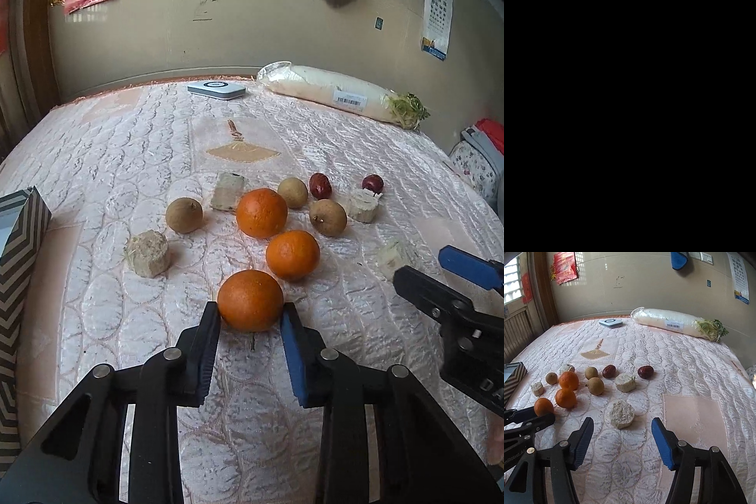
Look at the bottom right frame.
What depth does the camera see the pale rough chunk at (621, 414) at? No need to be exact. Tell me briefly. Answer: Close to 135 mm.
Which has the larger depth value, the surface at (537, 425) or the surface at (675, 324)? Tell me briefly. Answer: The surface at (675, 324) is more distant.
So how far away from us is the wrapped radish at (674, 323) in this picture? No need to be exact. Tell me briefly. Answer: About 327 mm.
Estimate the camera's range to the surface at (575, 443). No need to be exact. Tell me briefly. Answer: That's 68 mm.
Determine the distance from the pale rough chunk at (621, 414) to the wrapped radish at (674, 323). No need to be exact. Tell me briefly. Answer: 324 mm or so.
